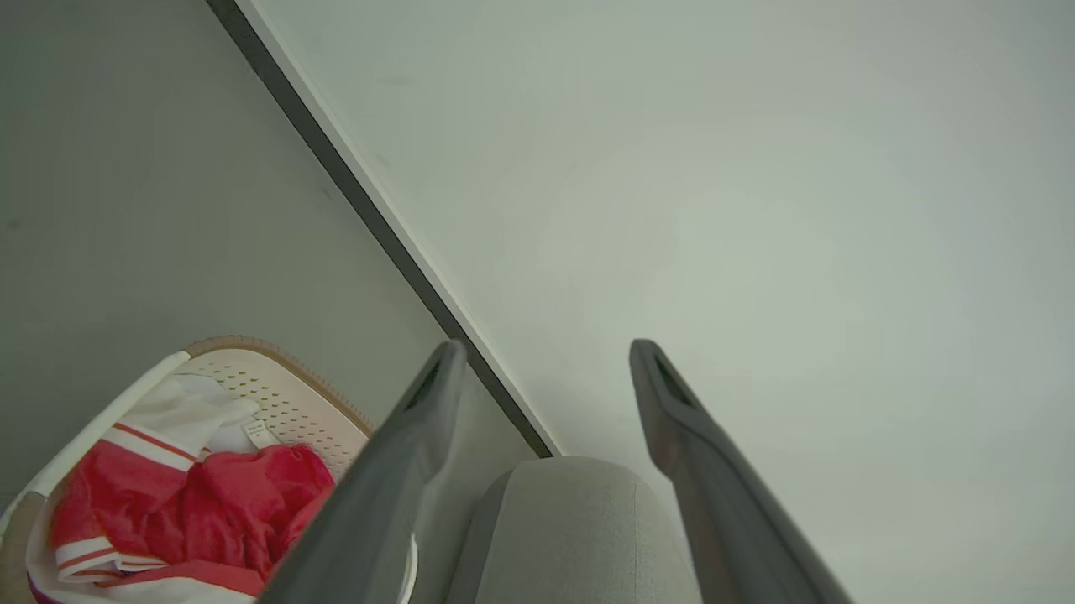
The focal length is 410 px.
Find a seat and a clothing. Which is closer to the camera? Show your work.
Seat: pixel (570, 529), depth ≈ 60.4 cm
Clothing: pixel (226, 504), depth ≈ 35.0 cm
Comparison: 35.0 < 60.4
Answer: clothing
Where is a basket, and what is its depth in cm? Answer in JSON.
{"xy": [294, 398], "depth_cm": 40.4}
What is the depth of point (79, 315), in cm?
35.9
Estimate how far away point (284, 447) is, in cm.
43.4
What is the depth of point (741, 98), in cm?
52.1
